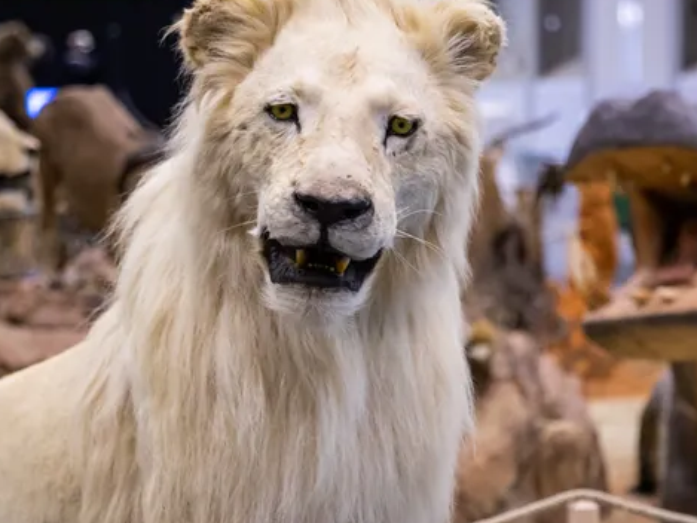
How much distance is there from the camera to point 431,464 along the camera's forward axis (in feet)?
8.48

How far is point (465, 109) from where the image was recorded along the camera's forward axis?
2577 mm

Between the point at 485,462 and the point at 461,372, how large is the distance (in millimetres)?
3375

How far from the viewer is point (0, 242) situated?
26.8ft

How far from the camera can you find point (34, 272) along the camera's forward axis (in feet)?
26.8

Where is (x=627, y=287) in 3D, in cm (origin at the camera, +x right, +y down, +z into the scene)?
(74, 7, 461)

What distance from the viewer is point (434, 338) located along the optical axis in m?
2.61

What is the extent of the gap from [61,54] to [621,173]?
668 cm

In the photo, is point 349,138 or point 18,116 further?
point 18,116

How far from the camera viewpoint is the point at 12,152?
5.84 m

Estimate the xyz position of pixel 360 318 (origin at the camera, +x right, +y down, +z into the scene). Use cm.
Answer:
(2, 8, 253)

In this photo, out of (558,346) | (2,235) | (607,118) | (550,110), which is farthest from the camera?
(550,110)

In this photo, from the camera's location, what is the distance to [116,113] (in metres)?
8.38

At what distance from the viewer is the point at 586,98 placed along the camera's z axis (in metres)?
16.2

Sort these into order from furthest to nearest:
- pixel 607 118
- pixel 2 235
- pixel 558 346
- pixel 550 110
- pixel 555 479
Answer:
pixel 550 110 > pixel 558 346 > pixel 2 235 > pixel 555 479 > pixel 607 118

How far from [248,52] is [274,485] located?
622 millimetres

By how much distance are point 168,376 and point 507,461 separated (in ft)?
12.0

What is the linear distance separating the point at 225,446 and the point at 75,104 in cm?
602

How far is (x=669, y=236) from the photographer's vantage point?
479cm

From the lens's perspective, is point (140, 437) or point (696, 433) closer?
point (140, 437)

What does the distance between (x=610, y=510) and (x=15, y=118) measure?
393 centimetres

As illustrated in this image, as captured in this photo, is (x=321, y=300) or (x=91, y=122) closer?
(x=321, y=300)

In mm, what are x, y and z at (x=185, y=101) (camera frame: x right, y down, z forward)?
(-252, -246, 2677)
